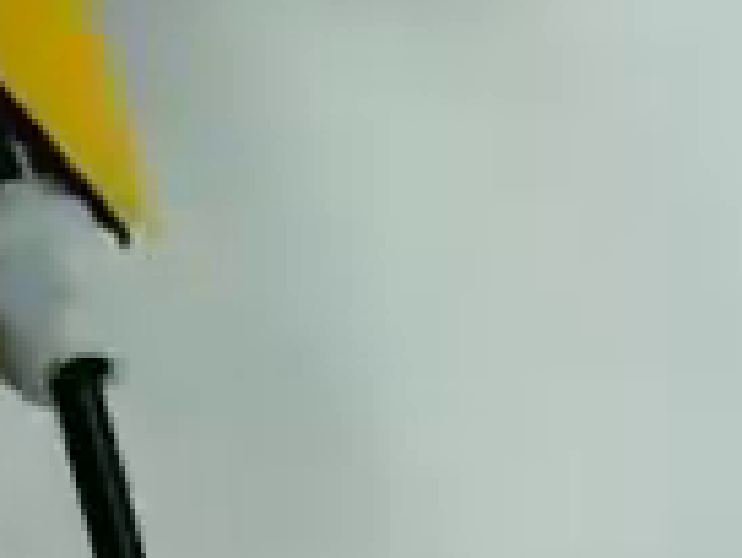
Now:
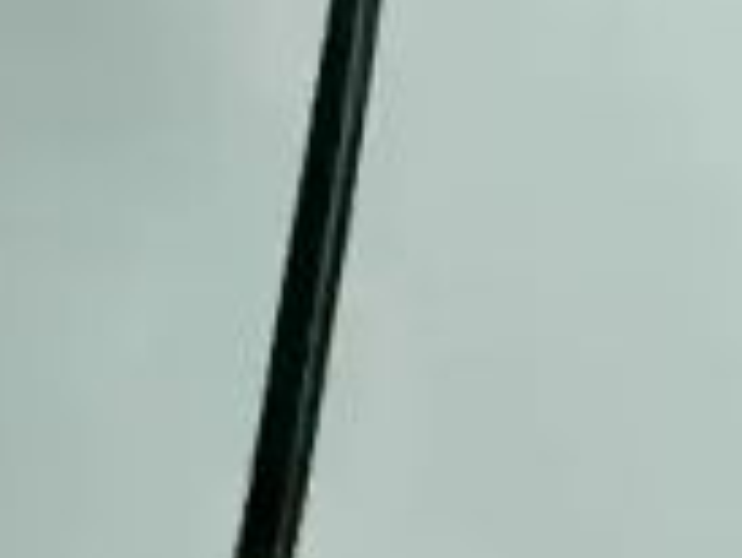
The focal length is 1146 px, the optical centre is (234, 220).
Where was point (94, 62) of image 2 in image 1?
[285, 495]
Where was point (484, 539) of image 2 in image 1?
out of view
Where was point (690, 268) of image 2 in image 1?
out of view
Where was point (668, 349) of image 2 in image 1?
out of view
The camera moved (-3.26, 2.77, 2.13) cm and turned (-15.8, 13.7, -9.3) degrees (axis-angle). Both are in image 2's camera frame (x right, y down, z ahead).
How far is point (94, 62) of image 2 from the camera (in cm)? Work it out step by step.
Same point in image 1: (285, 495)
Lens distortion: small
Without the rotation = (285, 495) rotated by (15.8, -13.7, 9.3) degrees = (-10, 158)
Shift in x = -10 - 94 = -104 px
Pixels from centre = -10 - 234 = -244 px
Depth = (focal length × move right - pixels from centre × move ahead) / shift = (1146 × (-3.26) - (-244) × 2.13) / (-104) = (-3735.96 - (-519.72)) / (-104) = -3216.24 / (-104) = 30.9 cm
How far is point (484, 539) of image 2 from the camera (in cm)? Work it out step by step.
Same point in image 1: out of view, so can't triangulate
Depth ≈ 27.7 cm
